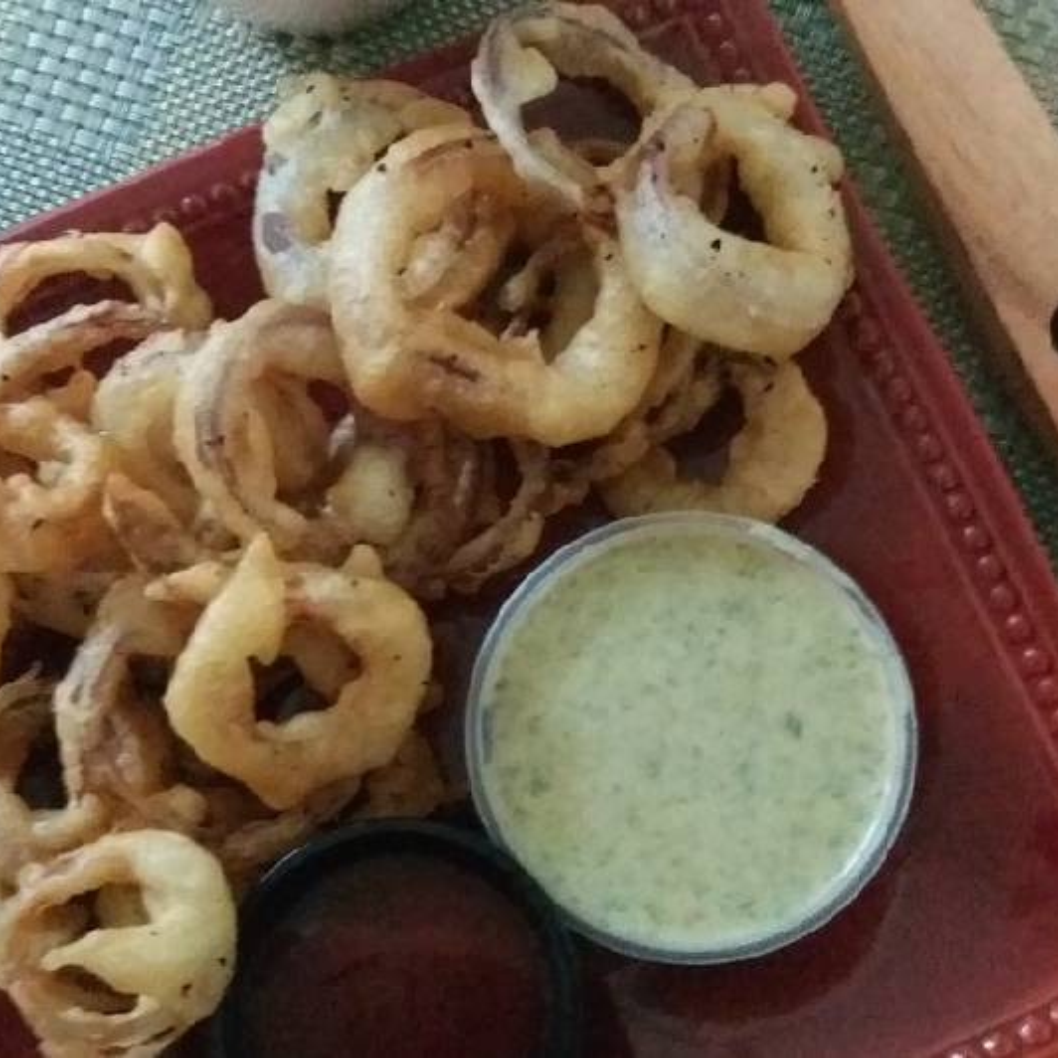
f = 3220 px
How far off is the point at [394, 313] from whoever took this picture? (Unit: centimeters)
49.9 cm.
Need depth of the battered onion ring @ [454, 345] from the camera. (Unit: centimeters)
50.1 cm.
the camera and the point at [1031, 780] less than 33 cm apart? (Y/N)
N.
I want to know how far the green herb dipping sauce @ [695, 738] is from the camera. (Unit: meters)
0.510 m.
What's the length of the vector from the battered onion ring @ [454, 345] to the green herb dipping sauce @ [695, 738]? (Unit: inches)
2.9 in.
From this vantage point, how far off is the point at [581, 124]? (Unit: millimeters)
547 mm.
